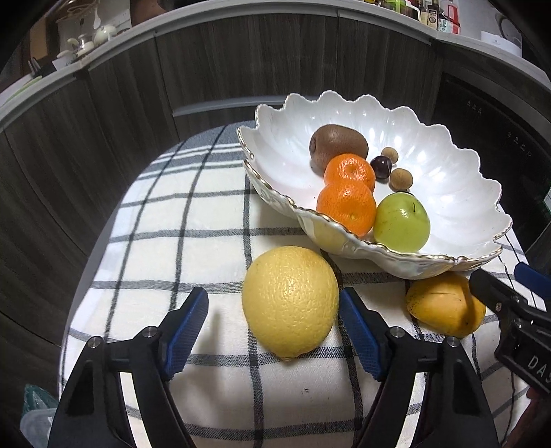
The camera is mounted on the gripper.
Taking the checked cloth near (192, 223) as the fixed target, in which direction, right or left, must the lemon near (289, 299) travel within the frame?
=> Left
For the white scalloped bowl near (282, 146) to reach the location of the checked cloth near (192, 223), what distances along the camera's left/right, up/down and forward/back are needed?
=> 8.8 cm to the left, 8.6 cm down and 2.8 cm back
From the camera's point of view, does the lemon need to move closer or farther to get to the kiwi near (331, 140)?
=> Farther
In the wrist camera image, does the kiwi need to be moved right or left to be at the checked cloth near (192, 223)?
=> Left
